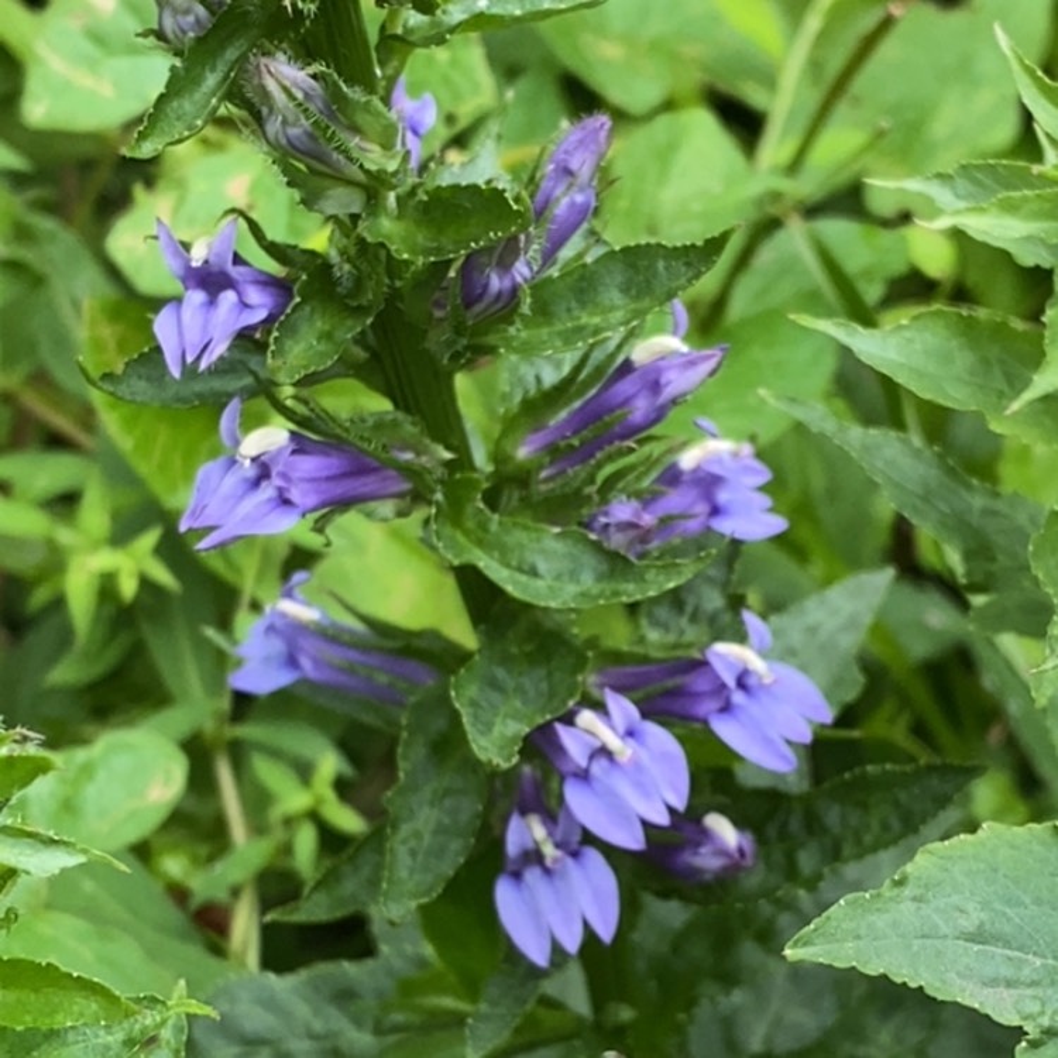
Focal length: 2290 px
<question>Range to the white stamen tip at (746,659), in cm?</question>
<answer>It's roughly 24 cm from the lens.</answer>
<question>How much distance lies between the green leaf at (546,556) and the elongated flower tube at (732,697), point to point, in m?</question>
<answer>roughly 0.03 m</answer>
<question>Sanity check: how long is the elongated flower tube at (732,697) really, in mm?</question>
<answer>Looks like 25 mm.</answer>
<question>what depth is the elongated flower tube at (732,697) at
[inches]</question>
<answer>10 in from the camera.</answer>
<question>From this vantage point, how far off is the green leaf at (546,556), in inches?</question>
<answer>Roughly 9 in.</answer>
